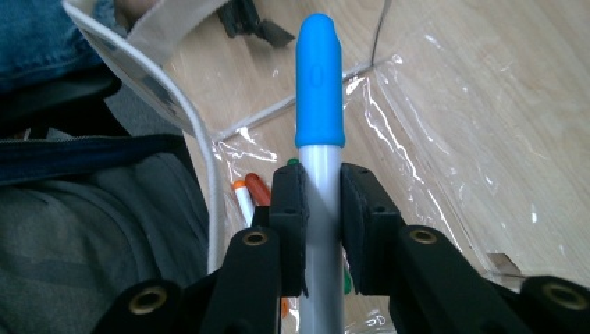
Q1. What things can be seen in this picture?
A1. Markers, clear plastic bag, black gripper, table, grey fabric, blue denim

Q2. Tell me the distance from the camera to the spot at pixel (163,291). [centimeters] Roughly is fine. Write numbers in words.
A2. Six centimetres.

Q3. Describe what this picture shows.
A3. A black gripper holds a white marker with a blue cap above a clear plastic bag with other markers on a light wooden table.

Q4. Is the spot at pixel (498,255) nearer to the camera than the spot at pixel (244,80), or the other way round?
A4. The spot at pixel (498,255).

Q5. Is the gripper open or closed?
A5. Closed around a marker

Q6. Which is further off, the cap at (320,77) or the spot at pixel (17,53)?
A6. The spot at pixel (17,53).

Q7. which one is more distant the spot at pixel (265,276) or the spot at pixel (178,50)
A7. The spot at pixel (178,50).

